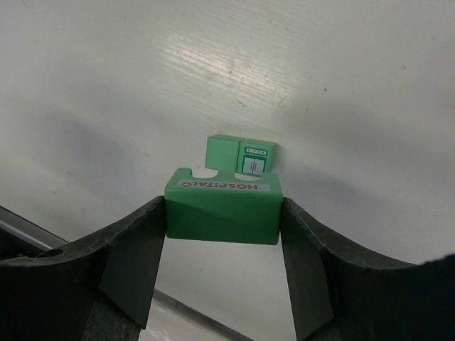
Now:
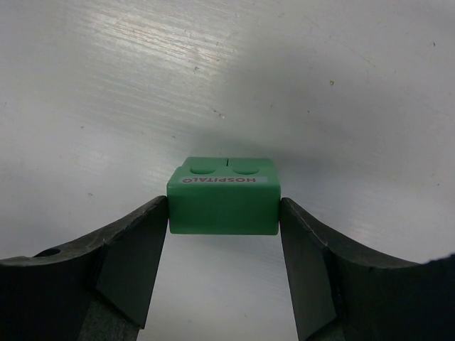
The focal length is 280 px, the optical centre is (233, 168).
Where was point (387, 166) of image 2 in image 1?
[367, 158]
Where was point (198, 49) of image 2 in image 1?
[233, 59]
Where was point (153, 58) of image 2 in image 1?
[203, 63]
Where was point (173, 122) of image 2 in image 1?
[211, 108]
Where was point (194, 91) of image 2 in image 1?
[227, 87]
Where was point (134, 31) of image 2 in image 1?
[193, 45]
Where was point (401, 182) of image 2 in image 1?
[379, 173]
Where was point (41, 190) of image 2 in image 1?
[115, 147]
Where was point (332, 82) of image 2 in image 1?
[326, 89]
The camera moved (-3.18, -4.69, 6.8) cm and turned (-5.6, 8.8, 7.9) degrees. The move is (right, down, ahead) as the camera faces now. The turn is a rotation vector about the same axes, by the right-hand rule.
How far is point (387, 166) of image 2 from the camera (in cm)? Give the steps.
Same point in image 1: (367, 158)
Lens distortion: small
Without the rotation = (367, 158) rotated by (5.6, -8.8, -7.9) degrees = (314, 117)
Disparity in x = 314 - 387 = -73 px
Pixels from centre = 314 - 233 = 81 px
Depth = (focal length * move right - pixels from centre * move ahead) / disparity = (280 * (-3.18) - 81 * 6.8) / (-73) = (-890.4 - 550.8) / (-73) = -1441.2 / (-73) = 19.7 cm
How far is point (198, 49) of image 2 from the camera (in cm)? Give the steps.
Same point in image 1: (233, 59)
Lens distortion: small
Without the rotation = (233, 59) rotated by (5.6, -8.8, -7.9) degrees = (171, 28)
Disparity in x = 171 - 198 = -27 px
Pixels from centre = 171 - 233 = -62 px
Depth = (focal length * move right - pixels from centre * move ahead) / disparity = (280 * (-3.18) - (-62) * 6.8) / (-27) = (-890.4 - (-421.6)) / (-27) = -468.8 / (-27) = 17.4 cm
